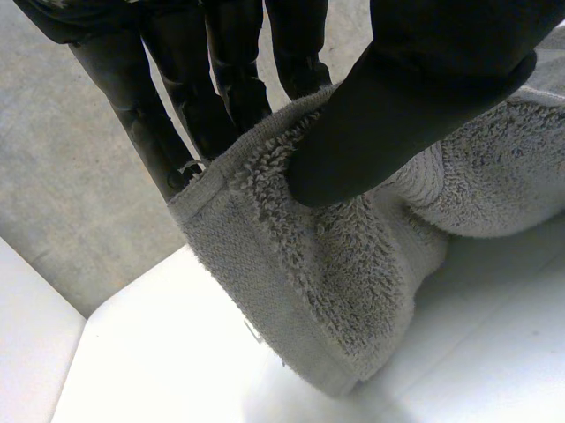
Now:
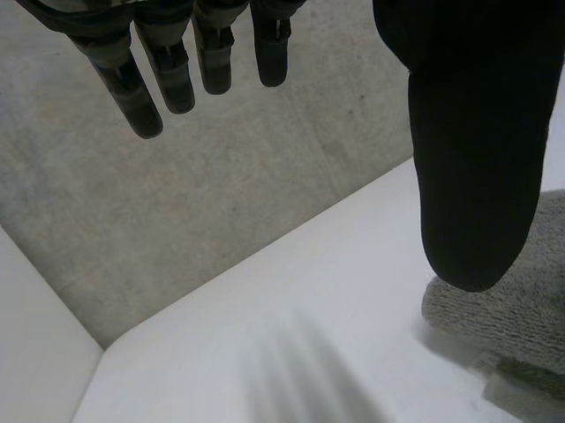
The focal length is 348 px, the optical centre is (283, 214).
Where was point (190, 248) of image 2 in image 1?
[167, 209]
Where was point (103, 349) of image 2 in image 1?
[85, 317]
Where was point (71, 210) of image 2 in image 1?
[36, 175]
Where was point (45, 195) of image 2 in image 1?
[5, 160]
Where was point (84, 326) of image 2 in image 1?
[62, 296]
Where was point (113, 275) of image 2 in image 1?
[88, 241]
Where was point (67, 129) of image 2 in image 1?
[22, 87]
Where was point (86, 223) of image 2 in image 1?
[55, 188]
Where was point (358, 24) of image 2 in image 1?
out of view
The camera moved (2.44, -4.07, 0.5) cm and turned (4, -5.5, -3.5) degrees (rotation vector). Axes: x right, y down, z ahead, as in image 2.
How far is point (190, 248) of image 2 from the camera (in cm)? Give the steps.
In image 1: (167, 209)
Lens distortion: small
Without the rotation = (167, 209) rotated by (-4, 5.5, 3.5) degrees = (203, 227)
Shift in y = 227 - 248 = -21 px
Pixels from centre = 227 - 214 = 13 px
Depth = (focal length * move down - pixels from centre * move ahead) / shift = (348 * (-4.07) - 13 * 0.5) / (-21) = (-1416.36 - 6.5) / (-21) = -1422.86 / (-21) = 67.8 cm
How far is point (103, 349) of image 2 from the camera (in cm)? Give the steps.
In image 1: (85, 317)
Lens distortion: small
Without the rotation = (85, 317) rotated by (-4, 5.5, 3.5) degrees = (117, 327)
Shift in y = 327 - 349 = -22 px
Pixels from centre = 327 - 214 = 113 px
Depth = (focal length * move down - pixels from centre * move ahead) / shift = (348 * (-4.07) - 113 * 0.5) / (-22) = (-1416.36 - 56.5) / (-22) = -1472.86 / (-22) = 66.9 cm
